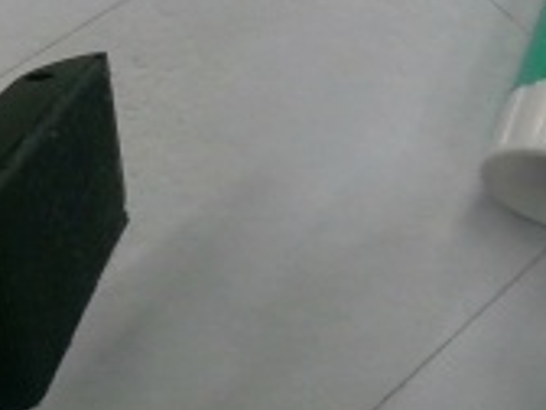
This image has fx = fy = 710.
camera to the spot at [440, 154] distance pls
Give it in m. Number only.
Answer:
0.129
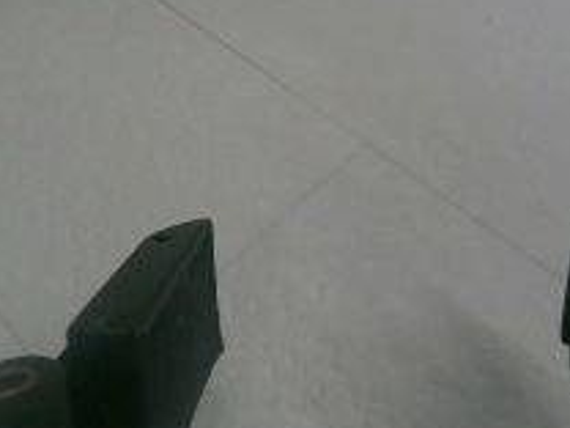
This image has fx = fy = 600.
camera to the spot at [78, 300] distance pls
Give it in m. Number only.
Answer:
0.144
